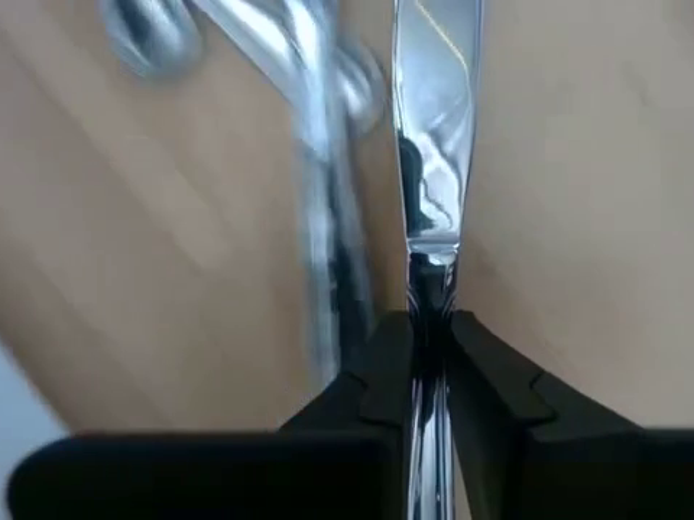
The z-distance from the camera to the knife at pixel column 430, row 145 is 109 mm.
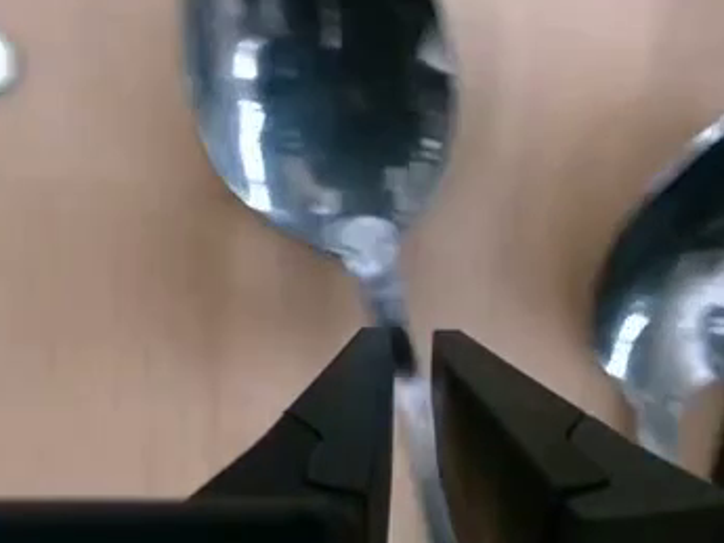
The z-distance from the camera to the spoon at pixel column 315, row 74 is 96 mm.
